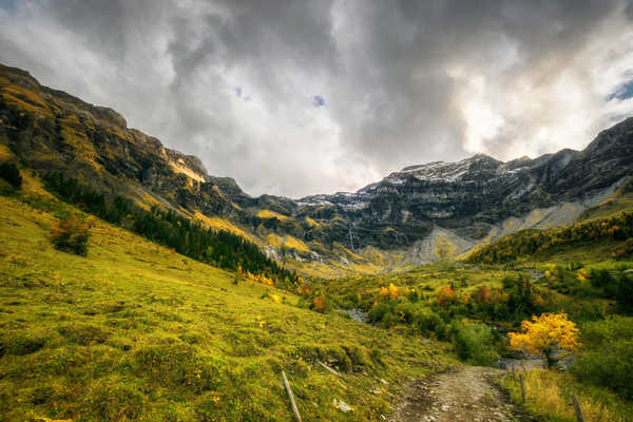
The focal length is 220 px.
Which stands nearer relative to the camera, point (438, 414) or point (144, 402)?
point (144, 402)

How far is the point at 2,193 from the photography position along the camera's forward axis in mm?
47969

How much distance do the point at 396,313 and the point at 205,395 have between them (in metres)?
56.4

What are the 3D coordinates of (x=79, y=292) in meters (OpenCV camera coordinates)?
(-17.60, 6.08, 16.56)

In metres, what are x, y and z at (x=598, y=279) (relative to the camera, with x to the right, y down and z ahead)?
(58.47, 14.10, 46.19)

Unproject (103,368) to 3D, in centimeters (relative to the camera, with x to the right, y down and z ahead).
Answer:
(-705, 523, 739)

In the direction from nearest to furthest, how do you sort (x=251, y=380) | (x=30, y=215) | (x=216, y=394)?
(x=216, y=394) → (x=251, y=380) → (x=30, y=215)

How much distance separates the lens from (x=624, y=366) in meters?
15.6

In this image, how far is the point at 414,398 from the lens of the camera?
15609 mm

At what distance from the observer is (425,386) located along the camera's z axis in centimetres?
1845

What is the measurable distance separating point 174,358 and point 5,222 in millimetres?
45632

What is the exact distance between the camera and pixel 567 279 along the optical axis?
55.5 metres

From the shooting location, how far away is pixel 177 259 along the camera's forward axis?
62.8m

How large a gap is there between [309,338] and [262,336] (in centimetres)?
504

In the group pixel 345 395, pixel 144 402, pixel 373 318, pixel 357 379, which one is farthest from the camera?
pixel 373 318

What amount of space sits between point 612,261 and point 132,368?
367 feet

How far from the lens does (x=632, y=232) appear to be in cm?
7788

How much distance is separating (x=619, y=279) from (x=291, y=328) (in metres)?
62.9

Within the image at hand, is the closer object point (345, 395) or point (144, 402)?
point (144, 402)

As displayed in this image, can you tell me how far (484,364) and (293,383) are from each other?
1503 inches

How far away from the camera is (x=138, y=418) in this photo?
6105 millimetres

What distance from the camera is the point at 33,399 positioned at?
18.5ft

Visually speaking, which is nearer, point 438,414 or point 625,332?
point 438,414
